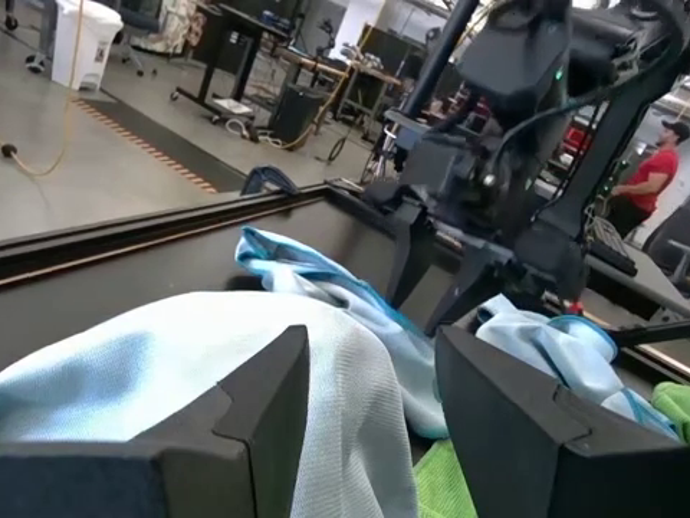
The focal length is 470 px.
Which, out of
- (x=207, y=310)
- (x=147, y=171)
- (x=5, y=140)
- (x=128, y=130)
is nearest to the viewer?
(x=207, y=310)

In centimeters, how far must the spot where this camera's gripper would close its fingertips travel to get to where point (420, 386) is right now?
28.2

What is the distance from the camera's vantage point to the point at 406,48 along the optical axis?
192.00 inches

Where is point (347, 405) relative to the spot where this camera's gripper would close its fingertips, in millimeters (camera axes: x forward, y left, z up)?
(32, 6, -24)

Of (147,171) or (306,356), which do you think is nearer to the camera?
(306,356)

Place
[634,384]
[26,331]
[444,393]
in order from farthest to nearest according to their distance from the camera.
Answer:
[634,384]
[26,331]
[444,393]

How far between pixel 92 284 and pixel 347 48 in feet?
16.739

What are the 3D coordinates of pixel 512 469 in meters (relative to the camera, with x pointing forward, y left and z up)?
(0.071, -0.025, -0.032)

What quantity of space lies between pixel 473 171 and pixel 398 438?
18.9 centimetres

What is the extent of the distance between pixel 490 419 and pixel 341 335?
0.247 feet

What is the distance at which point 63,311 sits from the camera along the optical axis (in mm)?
313

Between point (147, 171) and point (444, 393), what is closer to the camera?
point (444, 393)

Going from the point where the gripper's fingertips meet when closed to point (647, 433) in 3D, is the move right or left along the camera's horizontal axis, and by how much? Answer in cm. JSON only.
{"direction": "right", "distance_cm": 3.2}

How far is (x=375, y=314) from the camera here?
0.378 metres

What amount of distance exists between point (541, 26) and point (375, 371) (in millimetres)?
257

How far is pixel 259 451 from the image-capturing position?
6.2cm

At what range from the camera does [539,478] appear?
0.207 ft

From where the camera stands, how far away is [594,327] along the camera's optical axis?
0.574m

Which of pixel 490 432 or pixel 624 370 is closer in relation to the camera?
pixel 490 432

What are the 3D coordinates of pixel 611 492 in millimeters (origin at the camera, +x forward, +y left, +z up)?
(49, -28, -25)

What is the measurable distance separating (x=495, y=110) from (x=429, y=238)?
11.8cm

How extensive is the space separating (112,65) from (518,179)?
201.03 inches

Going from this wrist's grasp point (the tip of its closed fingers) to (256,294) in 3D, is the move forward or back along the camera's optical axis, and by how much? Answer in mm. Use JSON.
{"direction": "forward", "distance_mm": 57}

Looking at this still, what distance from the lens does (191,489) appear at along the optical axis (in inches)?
1.61

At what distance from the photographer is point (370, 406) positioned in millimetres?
154

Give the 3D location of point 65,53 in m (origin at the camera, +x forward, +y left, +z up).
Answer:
(3.327, 2.040, 1.495)

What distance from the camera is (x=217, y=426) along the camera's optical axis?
0.200 feet
